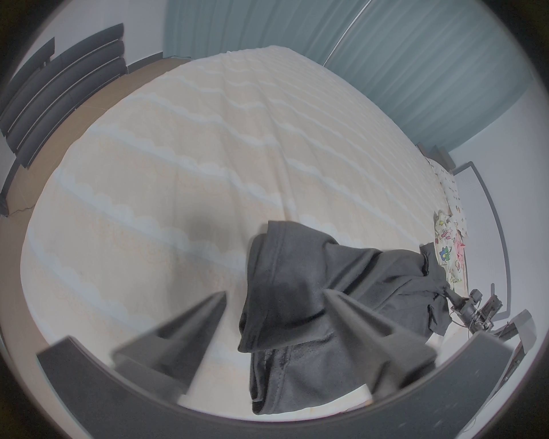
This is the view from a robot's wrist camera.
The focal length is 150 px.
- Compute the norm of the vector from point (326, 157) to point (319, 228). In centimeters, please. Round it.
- Around 13cm, point to point.
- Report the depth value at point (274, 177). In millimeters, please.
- I'd say 168mm.
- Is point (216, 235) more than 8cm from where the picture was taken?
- yes
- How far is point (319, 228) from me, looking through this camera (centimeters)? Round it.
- About 17cm from the camera.
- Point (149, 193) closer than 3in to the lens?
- no
